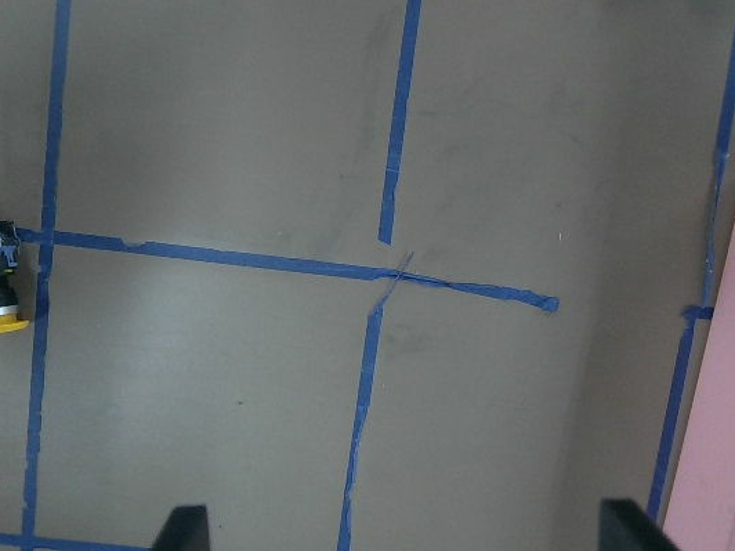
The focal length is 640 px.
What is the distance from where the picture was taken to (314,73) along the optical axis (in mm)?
453

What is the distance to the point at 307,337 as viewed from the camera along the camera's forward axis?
0.47 metres

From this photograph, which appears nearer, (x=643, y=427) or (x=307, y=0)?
(x=307, y=0)

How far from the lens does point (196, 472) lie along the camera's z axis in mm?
477

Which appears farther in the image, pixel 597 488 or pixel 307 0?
pixel 597 488

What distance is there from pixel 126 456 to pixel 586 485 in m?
0.35

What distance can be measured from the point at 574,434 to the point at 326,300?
213 mm

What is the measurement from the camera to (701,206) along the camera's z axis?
47.4cm

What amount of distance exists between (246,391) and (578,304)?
0.831 feet

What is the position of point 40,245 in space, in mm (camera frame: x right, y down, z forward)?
(-235, -22, 456)

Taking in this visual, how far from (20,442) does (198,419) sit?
13.4cm

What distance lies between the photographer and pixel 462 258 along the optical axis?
1.542 ft

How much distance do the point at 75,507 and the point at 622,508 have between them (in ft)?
1.49

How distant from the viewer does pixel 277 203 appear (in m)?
0.46

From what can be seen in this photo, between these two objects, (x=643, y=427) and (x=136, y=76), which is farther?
(x=643, y=427)

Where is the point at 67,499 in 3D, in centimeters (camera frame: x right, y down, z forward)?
(-22.6, 16.9, 47.4)

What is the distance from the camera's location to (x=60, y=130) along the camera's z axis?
44.8 cm

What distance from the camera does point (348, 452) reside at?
1.576 ft

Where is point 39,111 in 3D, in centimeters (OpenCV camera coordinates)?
(-23.0, -11.6, 44.6)

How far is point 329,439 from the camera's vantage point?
18.84 inches

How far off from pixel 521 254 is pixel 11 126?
0.37 m
